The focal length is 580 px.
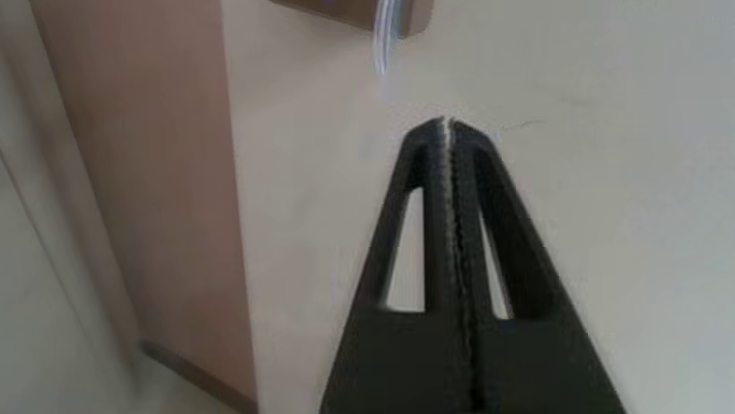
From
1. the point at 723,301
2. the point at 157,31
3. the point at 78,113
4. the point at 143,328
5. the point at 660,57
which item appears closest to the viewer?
the point at 660,57

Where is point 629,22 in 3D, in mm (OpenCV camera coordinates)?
(106, -75, 227)

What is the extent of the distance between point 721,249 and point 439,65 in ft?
0.541

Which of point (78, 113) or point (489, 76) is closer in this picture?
point (489, 76)

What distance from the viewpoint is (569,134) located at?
10.67 inches

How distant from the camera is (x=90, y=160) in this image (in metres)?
0.720

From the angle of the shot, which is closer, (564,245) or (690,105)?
(690,105)

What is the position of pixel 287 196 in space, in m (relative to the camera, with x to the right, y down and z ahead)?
(-0.053, -0.008, 0.383)

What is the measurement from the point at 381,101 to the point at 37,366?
0.665 meters

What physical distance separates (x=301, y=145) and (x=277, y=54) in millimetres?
59

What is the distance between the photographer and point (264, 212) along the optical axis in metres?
0.403

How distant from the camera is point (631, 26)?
22.7cm

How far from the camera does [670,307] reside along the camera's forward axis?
31.7 cm

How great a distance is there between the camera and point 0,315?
0.662m

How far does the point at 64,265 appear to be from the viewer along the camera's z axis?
2.374ft

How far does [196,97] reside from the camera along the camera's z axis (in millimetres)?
556

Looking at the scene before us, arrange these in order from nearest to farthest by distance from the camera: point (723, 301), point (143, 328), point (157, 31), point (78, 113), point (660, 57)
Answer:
point (660, 57) < point (723, 301) < point (157, 31) < point (78, 113) < point (143, 328)

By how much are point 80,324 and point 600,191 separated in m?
0.731

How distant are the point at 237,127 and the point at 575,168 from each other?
201 mm

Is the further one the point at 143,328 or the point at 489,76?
the point at 143,328

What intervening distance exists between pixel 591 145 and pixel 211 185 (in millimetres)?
462

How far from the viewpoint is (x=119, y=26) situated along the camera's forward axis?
21.08 inches

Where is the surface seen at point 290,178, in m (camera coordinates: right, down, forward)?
(-0.050, -0.019, 0.370)
